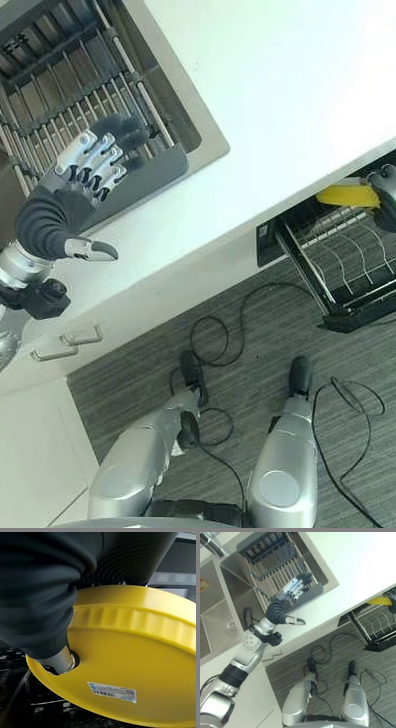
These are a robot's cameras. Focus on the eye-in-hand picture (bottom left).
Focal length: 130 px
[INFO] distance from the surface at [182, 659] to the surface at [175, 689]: 5.1 cm
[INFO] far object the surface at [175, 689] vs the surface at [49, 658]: the surface at [175, 689]
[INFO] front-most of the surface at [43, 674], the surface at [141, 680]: the surface at [141, 680]
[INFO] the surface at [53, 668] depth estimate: 8.6 cm
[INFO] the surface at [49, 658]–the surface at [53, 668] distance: 1.2 cm
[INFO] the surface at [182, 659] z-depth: 9.0 cm
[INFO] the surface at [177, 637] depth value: 6.7 cm
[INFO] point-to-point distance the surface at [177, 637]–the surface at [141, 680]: 7.7 cm
